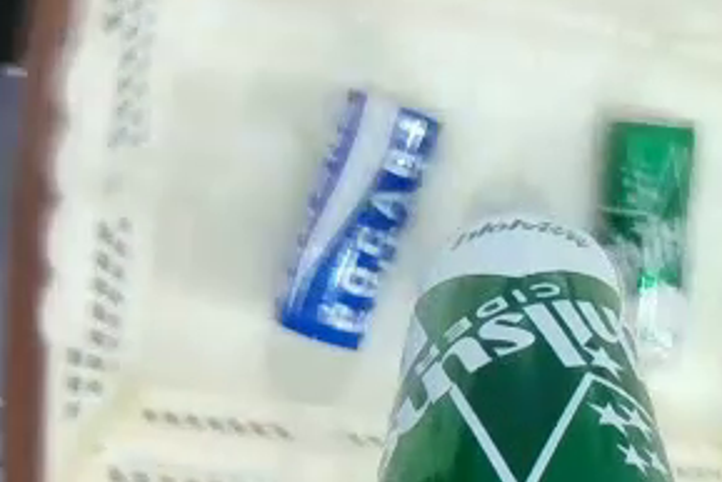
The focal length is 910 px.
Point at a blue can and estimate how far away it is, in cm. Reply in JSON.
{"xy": [356, 213], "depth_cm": 44.4}
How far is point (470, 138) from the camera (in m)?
0.498
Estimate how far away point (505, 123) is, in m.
0.500
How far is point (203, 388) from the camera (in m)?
0.498
